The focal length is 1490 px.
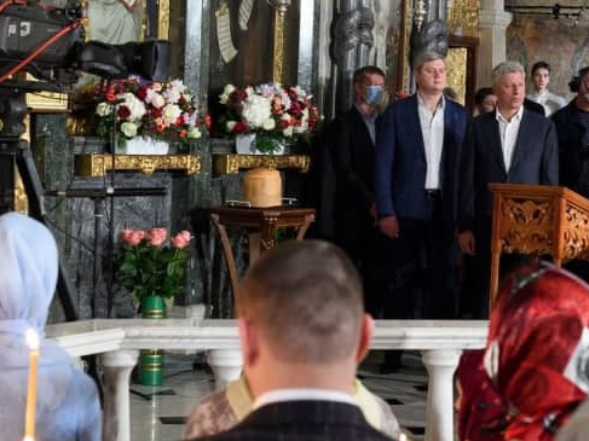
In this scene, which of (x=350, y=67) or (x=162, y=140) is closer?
(x=162, y=140)

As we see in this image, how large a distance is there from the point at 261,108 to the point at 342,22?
1.63 m

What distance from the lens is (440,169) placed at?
8.50 metres

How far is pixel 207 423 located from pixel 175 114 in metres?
6.30

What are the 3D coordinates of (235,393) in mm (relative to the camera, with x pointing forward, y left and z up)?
(2718, 107, -313)

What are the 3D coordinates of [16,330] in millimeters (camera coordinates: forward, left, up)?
(2974, 546, -216)

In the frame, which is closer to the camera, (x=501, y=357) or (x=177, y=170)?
(x=501, y=357)

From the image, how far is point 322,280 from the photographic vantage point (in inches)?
81.0

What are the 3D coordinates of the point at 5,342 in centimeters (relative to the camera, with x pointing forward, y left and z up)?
(297, 57, -24)

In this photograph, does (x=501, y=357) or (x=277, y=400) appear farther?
(x=501, y=357)

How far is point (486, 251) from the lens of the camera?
850 cm

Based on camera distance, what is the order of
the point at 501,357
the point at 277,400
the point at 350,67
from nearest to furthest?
the point at 277,400 → the point at 501,357 → the point at 350,67

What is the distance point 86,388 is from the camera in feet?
9.87

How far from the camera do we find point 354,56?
1134 cm

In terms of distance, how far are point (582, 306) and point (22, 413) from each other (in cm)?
111

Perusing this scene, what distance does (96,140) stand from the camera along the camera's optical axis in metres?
8.95

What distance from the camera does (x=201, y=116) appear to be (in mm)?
9497

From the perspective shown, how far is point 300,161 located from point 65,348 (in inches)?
267

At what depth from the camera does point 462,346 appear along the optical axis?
4.20 m

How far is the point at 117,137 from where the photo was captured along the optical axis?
888cm

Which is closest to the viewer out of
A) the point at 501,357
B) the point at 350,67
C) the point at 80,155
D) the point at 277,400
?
the point at 277,400

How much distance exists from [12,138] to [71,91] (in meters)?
4.11

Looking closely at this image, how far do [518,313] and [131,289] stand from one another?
6214 millimetres
